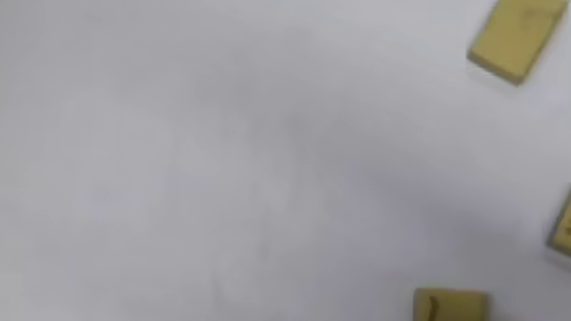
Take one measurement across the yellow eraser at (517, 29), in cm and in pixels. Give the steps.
True size ≈ 1.9 cm
Endpoints: (490, 14), (543, 44)
Size in the image = √((543 - 490)² + (44 - 14)²) = 61 px
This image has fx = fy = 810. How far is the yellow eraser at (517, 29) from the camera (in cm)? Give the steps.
Distance from the camera = focal length · true size / size in the image = 810 · 1.9 / 61 = 25.2 cm
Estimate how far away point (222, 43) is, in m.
0.268
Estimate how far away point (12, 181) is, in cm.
26.0
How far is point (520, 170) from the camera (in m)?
0.257
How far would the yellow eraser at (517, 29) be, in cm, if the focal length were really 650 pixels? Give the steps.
Distance from the camera = focal length · true size / size in the image = 650 · 1.9 / 61 = 20.2 cm
